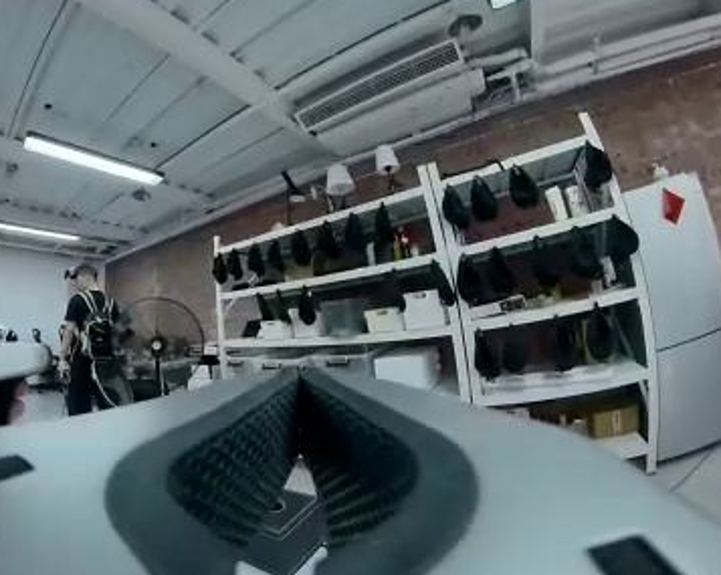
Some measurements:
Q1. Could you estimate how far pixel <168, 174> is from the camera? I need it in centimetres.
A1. 303.4 cm.

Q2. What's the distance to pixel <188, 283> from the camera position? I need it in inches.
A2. 161.9 in.

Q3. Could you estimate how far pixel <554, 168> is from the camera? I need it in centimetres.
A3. 184.4 cm.

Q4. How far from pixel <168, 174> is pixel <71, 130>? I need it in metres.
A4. 1.302 m.

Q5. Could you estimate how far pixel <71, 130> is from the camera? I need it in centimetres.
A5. 177.3 cm.

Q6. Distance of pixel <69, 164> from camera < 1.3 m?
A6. Nope.

